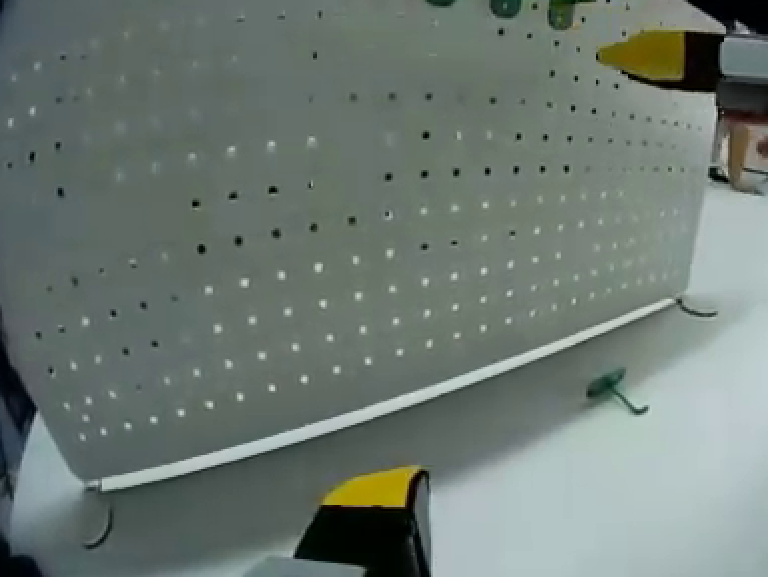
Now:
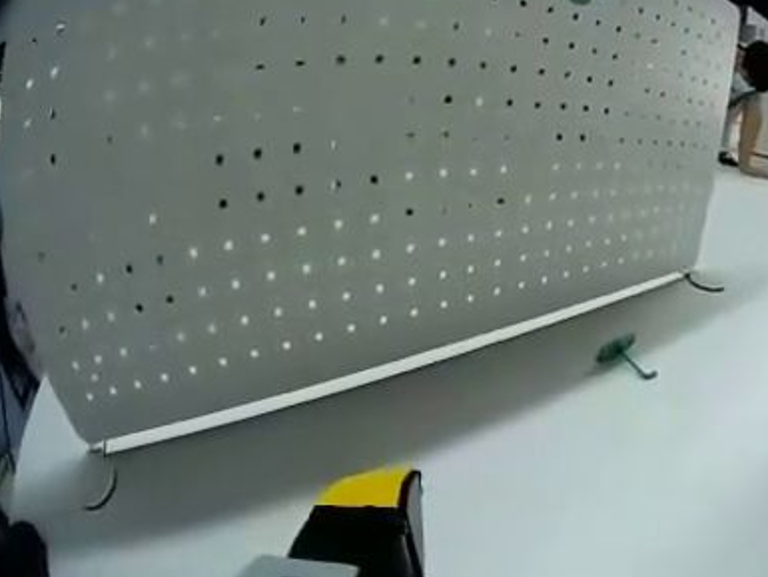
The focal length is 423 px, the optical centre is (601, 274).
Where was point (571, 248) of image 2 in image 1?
[558, 281]
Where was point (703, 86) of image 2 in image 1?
[689, 108]
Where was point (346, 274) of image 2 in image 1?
[328, 317]
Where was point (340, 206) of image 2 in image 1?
[320, 248]
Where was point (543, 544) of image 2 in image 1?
out of view
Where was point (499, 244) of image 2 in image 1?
[484, 281]
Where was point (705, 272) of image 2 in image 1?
[696, 297]
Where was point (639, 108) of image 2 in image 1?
[624, 135]
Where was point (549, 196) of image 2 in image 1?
[534, 229]
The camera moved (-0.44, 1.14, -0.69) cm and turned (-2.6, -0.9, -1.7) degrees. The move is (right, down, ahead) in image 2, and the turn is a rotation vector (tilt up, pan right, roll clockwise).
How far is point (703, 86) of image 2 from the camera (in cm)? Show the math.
Match in image 1: (689, 108)
Lens distortion: too large to triangulate
Estimated depth ≈ 45.0 cm
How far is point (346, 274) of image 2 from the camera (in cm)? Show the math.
Match in image 1: (328, 317)
Lens distortion: too large to triangulate
Estimated depth ≈ 24.7 cm
